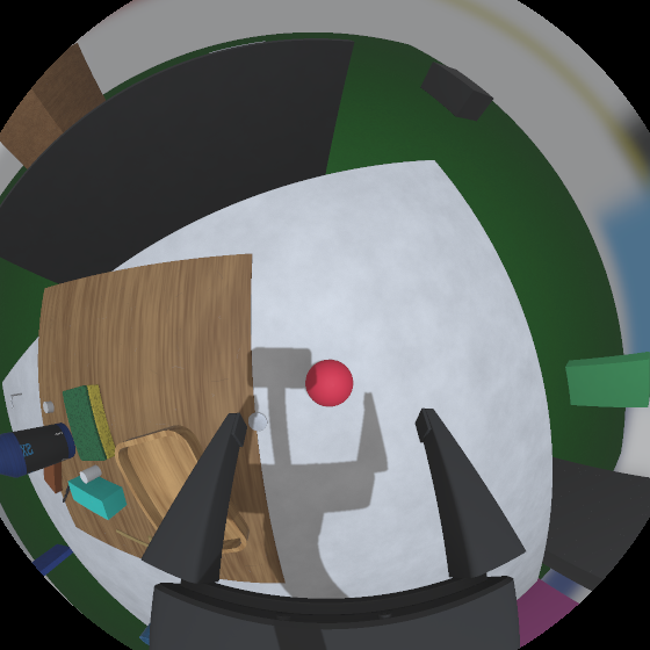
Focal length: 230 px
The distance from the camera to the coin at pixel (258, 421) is 8.2 inches.
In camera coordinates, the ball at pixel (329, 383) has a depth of 7.3 inches.
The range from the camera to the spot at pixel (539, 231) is 48.3 inches.
